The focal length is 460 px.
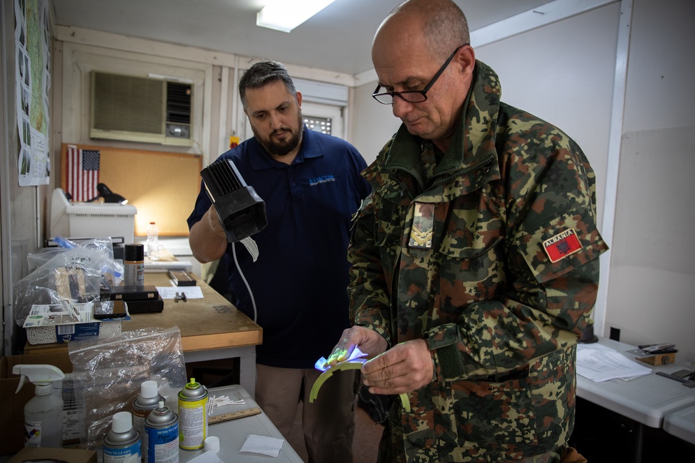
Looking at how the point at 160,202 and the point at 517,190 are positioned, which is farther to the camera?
the point at 160,202

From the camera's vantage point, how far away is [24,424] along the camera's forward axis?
100 centimetres

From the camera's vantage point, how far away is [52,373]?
3.24 feet

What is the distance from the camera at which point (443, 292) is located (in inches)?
41.3

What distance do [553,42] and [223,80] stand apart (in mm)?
2788

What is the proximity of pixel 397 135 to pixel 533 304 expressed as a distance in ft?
1.80

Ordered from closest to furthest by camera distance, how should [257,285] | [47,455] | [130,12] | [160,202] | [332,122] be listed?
1. [47,455]
2. [257,285]
3. [130,12]
4. [160,202]
5. [332,122]

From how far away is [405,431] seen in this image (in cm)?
111

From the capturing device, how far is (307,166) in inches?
72.5

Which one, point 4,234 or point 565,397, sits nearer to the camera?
point 565,397

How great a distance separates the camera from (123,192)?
3.98m

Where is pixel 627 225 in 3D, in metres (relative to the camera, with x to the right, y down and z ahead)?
(1.47, -0.03, 2.43)

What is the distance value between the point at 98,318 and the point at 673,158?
2.52m

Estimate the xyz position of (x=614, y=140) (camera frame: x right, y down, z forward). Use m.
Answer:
(1.42, -0.48, 2.47)

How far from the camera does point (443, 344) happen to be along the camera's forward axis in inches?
36.8

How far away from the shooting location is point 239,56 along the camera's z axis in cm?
425

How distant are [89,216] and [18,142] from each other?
1.58 metres

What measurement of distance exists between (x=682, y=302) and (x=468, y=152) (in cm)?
186

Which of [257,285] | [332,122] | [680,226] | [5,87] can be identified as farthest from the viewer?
[332,122]

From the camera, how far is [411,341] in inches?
38.4

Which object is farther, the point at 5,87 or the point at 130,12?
the point at 130,12

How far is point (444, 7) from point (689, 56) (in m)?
1.81

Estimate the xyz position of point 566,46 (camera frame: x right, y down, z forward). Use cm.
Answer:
(128, -109, 273)
